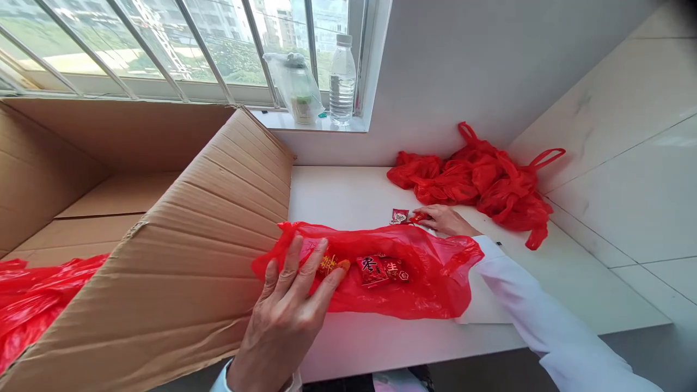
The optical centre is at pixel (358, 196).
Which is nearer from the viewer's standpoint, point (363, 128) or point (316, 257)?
point (316, 257)

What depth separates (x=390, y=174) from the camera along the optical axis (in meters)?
0.551

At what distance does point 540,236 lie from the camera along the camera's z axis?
41.2cm

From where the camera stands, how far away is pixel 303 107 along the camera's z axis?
1.488 ft

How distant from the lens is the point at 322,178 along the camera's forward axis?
1.823ft

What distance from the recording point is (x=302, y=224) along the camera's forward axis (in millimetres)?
196

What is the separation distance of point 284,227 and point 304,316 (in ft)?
0.333

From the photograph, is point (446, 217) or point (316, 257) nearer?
point (316, 257)

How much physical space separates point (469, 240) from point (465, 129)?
47.1 centimetres

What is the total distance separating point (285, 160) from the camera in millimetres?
466

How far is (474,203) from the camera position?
50.9 cm

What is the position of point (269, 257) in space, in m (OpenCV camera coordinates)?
(-0.090, 0.082, 0.173)

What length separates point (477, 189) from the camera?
20.10 inches

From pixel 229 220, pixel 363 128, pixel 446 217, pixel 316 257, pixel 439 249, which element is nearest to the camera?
pixel 316 257

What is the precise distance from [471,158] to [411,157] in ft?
0.684

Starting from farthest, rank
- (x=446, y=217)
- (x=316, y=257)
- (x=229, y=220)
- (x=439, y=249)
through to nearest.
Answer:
(x=446, y=217)
(x=439, y=249)
(x=229, y=220)
(x=316, y=257)

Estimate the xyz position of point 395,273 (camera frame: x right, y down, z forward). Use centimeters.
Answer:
(6.9, 19.9, 33.0)

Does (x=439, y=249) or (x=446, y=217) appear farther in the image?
(x=446, y=217)

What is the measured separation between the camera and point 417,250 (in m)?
0.310

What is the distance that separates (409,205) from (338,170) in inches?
12.45

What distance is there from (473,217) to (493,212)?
2.48 inches

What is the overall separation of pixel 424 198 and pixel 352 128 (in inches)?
13.82

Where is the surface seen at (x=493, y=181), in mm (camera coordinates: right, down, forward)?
(391, -56, 502)
